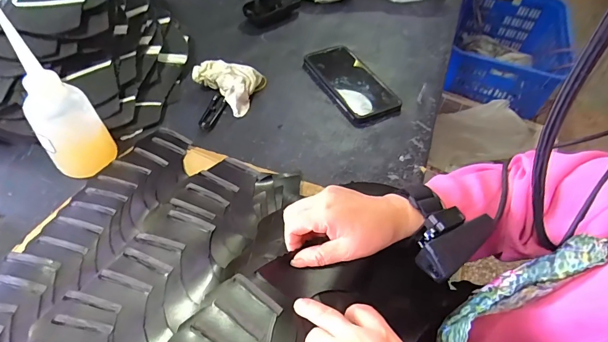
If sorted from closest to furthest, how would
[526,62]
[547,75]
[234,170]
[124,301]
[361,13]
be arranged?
[124,301] < [234,170] < [361,13] < [547,75] < [526,62]

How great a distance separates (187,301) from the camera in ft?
0.989

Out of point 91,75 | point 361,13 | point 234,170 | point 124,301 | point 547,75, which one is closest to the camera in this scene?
point 124,301

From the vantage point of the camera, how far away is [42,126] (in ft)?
1.173

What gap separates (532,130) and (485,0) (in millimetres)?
710

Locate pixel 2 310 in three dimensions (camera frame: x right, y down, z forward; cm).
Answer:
(-25.1, 11.6, 29.6)

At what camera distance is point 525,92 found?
1267 mm

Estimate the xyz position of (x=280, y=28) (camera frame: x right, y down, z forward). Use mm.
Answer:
(-42, -252, 627)

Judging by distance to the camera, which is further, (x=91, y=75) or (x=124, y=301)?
(x=91, y=75)

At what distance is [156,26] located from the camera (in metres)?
0.535

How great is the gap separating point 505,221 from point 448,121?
3.391 ft

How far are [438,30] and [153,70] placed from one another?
0.487m

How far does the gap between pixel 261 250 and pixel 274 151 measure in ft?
0.493

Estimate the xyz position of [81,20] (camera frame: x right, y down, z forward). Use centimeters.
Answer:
(-26.3, -17.8, 41.9)

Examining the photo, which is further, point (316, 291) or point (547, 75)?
point (547, 75)

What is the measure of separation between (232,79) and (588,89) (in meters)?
1.660

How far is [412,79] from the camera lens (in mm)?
555

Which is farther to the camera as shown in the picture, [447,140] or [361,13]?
[447,140]

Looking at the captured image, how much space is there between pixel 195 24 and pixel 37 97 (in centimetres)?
34.9

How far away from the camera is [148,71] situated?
1.624 ft

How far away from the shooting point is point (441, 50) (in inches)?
23.36

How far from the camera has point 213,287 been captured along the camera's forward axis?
0.309 metres

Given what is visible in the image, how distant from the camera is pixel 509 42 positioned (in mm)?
1675
